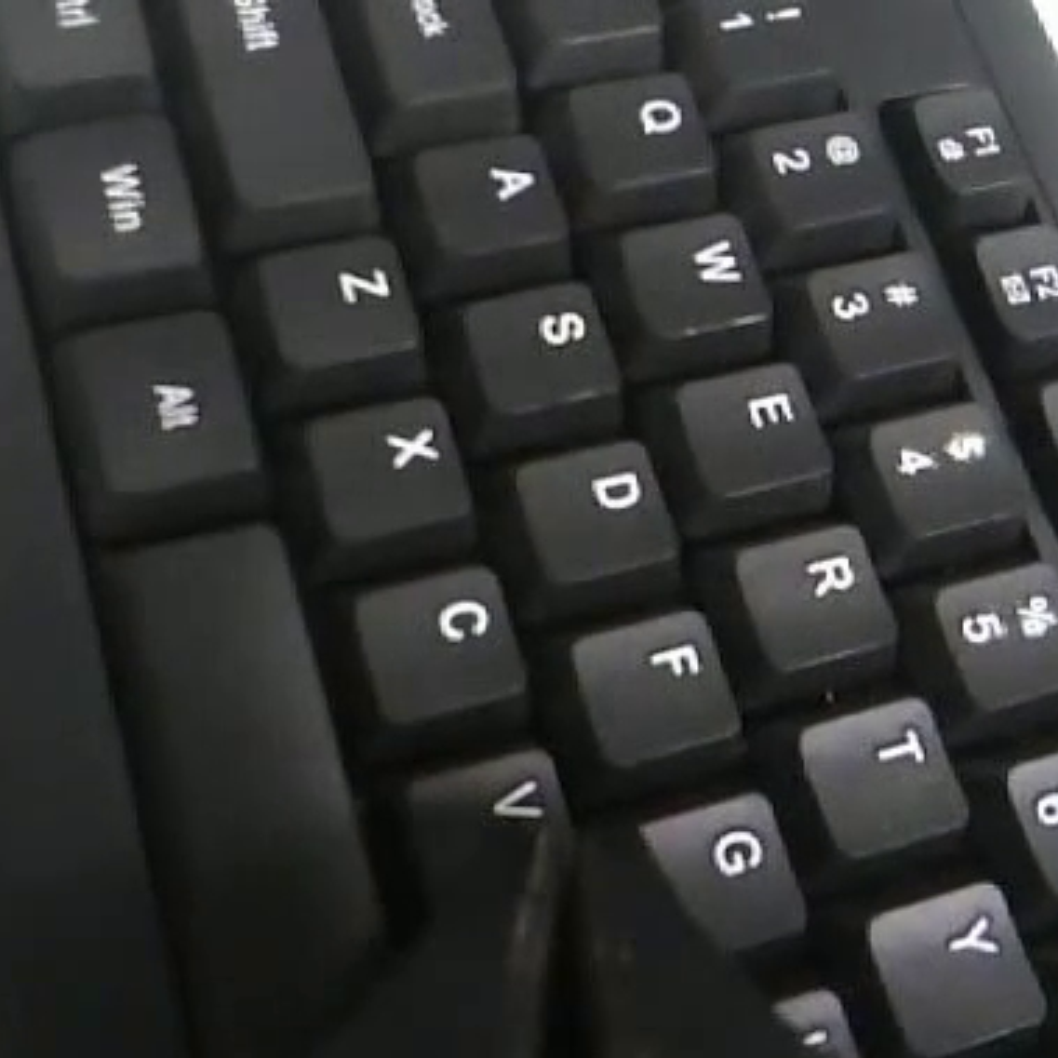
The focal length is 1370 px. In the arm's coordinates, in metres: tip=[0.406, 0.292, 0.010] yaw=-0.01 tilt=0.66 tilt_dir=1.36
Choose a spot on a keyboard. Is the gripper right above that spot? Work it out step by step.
Keyboard: pixel (439, 431)
Spot straight below the gripper: (556, 1000)
Error right in the image ≈ -0.013 m
Error up in the image ≈ 0.056 m
Image right, in the arm's axes = (cos(yaw), sin(yaw)) = (cos(-0.01), sin(-0.01)) = (1.000, -0.010)
Image up, in the arm's axes = (-sin(yaw), cos(yaw)) = (0.010, 1.000)
Move = error right · image right + error up · image up = -0.013 · (1.000, -0.010) + 0.056 · (0.010, 1.000) = (-0.012, 0.056) m
Target = tip + move = (0.406, 0.292) + (-0.012, 0.056) = (0.394, 0.348) m
Length of the move = √((-0.012)² + 0.056²) = 0.057 m
Lined up (within 0.02 m)? 0.057 ≥ 0.02, so no
